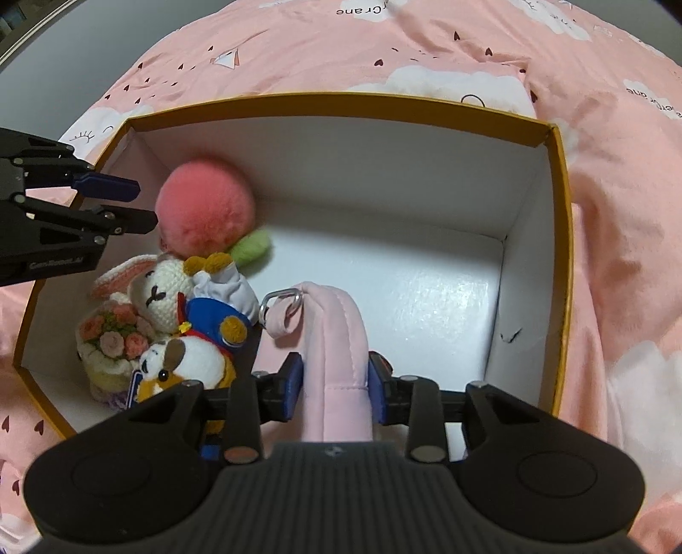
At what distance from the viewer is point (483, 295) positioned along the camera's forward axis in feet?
0.661

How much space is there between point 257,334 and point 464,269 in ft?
0.488

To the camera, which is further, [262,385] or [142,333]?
[142,333]

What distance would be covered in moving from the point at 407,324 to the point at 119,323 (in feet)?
0.642

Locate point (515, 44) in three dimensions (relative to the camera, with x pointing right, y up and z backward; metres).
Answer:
(0.246, 0.338, -0.292)

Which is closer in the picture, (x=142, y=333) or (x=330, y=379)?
(x=330, y=379)

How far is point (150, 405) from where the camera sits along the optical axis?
6.9cm

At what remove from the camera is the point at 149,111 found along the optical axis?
355mm

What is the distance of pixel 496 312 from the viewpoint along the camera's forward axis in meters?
0.193

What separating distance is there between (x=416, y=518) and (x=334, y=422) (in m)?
0.078

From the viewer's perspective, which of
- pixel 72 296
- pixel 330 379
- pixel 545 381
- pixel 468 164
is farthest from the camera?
pixel 72 296

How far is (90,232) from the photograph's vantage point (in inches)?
5.28

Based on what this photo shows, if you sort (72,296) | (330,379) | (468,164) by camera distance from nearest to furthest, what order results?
(330,379)
(468,164)
(72,296)

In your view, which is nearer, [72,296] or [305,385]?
[305,385]

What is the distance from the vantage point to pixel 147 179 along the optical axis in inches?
8.78

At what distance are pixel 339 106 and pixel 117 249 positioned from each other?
0.204m

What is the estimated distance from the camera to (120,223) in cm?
15.5

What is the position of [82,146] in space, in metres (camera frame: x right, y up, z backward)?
(-0.421, 0.233, -0.357)

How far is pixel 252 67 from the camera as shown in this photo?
1.164 feet

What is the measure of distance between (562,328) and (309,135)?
6.48 inches

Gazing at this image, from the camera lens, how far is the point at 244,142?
19.4 centimetres

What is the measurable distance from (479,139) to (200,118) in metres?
0.174

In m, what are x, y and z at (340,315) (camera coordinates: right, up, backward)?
(0.001, -0.012, -0.137)
